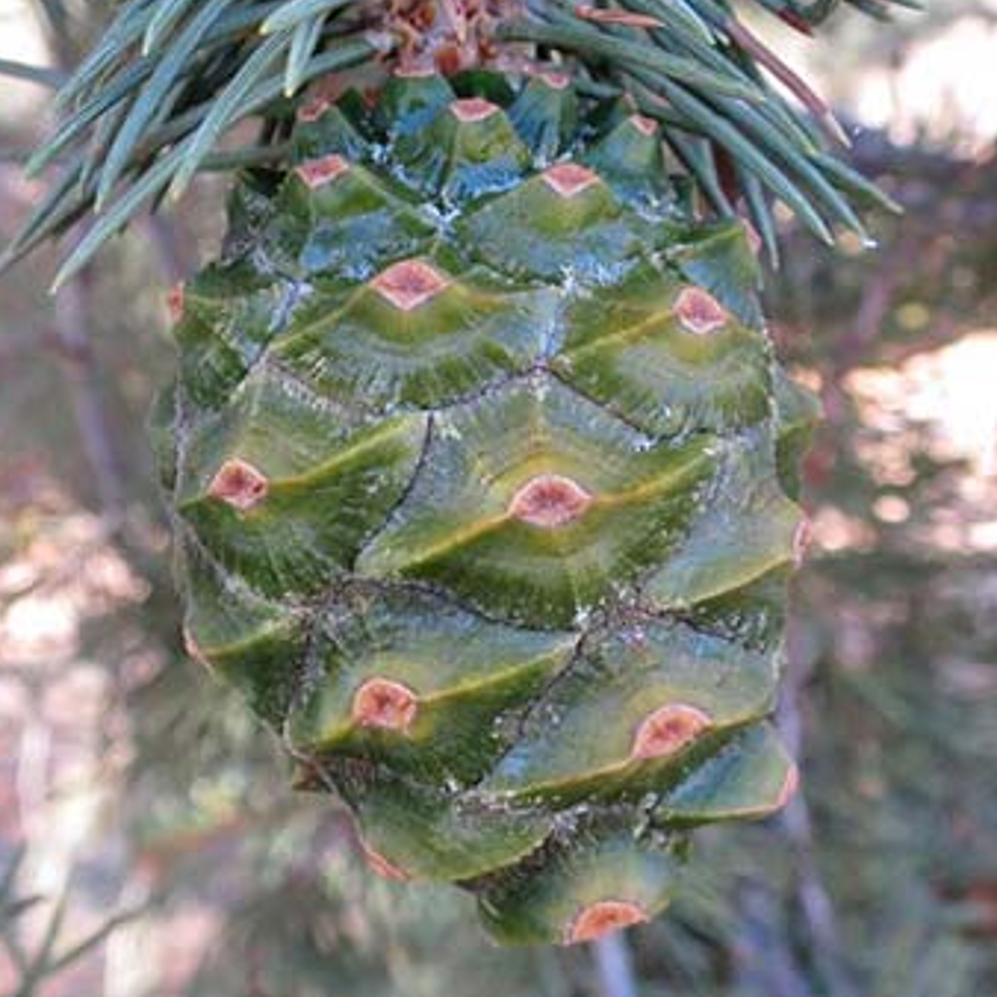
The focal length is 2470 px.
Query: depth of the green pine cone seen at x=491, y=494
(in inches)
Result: Looks like 6.6 in.
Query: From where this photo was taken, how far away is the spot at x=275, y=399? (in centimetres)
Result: About 17.1 cm.
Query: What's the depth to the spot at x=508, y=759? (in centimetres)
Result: Its depth is about 17.1 cm.
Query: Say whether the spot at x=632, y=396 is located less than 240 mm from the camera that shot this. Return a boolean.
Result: true
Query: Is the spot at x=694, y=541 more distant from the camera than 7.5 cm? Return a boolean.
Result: true
